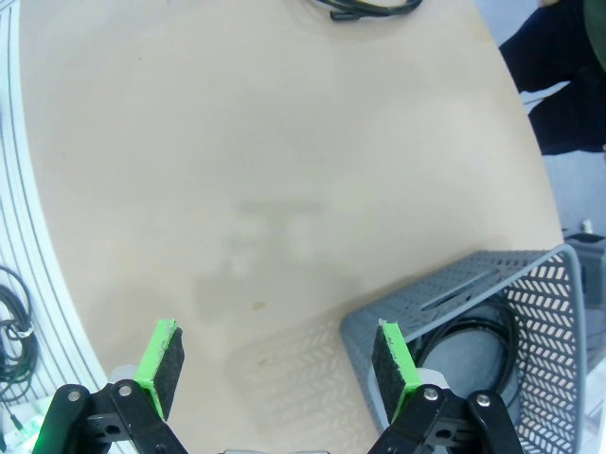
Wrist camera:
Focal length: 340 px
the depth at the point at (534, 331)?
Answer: About 32.3 cm.
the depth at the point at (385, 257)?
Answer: About 34.8 cm.
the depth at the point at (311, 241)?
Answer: About 33.7 cm.
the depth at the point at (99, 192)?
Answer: About 30.7 cm.
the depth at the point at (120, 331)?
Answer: About 31.3 cm.
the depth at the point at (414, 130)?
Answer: About 35.0 cm.
